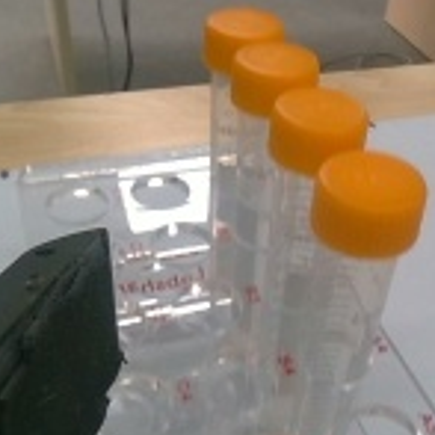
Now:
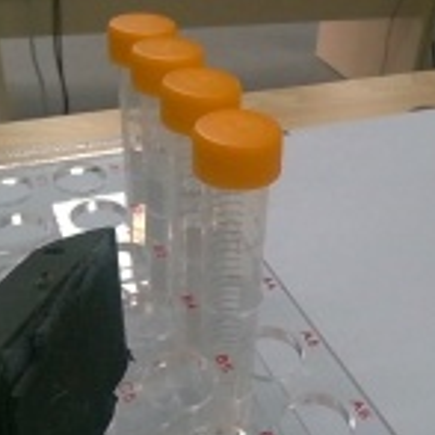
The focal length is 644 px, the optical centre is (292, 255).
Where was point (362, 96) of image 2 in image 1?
out of view
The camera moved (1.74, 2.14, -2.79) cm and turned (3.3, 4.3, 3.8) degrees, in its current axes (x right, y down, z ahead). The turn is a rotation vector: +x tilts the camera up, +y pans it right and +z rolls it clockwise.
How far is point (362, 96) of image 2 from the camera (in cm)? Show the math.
Same point in image 1: out of view, so can't triangulate
Depth ≈ 51.7 cm
